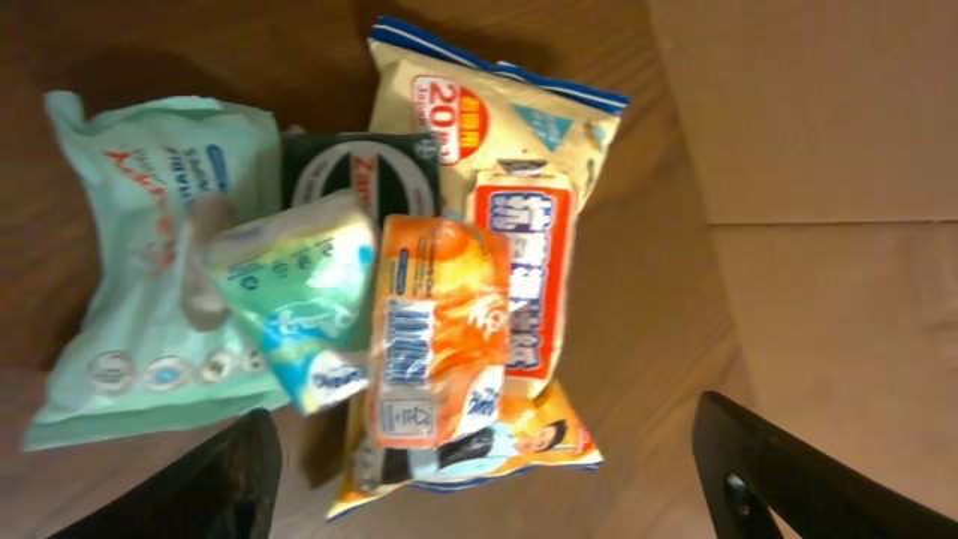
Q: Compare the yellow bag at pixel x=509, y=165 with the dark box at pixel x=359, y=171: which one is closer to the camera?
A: The dark box.
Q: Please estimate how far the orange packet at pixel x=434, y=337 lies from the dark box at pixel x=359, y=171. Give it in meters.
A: 0.064 meters.
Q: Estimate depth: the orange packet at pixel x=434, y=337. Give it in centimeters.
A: 15.7 centimeters.
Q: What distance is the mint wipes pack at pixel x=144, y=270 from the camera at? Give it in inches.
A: 6.3 inches.
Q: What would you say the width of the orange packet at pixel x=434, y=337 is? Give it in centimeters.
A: 4.7 centimeters.
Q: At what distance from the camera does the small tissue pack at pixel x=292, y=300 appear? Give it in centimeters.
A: 15.6 centimeters.
